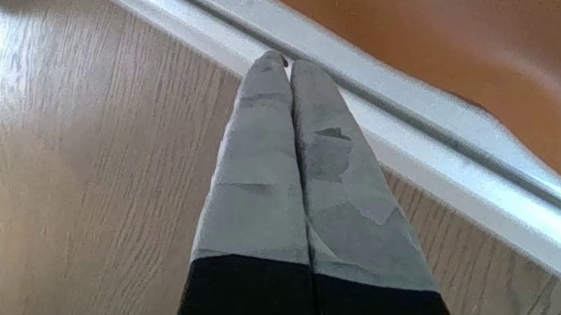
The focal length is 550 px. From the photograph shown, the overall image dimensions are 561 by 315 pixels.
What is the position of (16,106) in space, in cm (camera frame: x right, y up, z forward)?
(-31.3, 6.0, 62.5)

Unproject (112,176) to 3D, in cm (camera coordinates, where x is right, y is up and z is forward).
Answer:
(-16.8, -1.9, 54.1)

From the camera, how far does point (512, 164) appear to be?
0.832 feet

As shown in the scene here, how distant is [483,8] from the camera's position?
0.153 meters

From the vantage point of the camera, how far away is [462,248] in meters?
0.351

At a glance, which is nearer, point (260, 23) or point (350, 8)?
point (350, 8)

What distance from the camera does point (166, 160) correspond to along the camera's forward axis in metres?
0.491

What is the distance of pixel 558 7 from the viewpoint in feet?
0.467

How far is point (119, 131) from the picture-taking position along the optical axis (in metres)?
0.523

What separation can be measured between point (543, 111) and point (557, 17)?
29 millimetres

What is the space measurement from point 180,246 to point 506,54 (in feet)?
1.291

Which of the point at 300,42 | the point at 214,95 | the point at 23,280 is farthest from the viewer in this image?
the point at 23,280

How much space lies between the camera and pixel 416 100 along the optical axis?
10.71 inches

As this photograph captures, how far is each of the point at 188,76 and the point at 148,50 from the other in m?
0.053

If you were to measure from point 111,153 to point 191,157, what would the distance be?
0.360ft

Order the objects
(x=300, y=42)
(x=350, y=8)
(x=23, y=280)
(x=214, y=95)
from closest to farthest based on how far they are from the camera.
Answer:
(x=350, y=8) → (x=300, y=42) → (x=214, y=95) → (x=23, y=280)

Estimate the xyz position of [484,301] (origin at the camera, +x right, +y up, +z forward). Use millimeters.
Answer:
(122, -86, 350)

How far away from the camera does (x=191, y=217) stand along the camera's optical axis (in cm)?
48.9

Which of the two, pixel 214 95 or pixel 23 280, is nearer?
pixel 214 95

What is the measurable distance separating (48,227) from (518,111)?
580 mm

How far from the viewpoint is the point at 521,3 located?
14.7 centimetres

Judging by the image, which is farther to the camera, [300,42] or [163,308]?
[163,308]

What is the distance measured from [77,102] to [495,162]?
1.415 ft
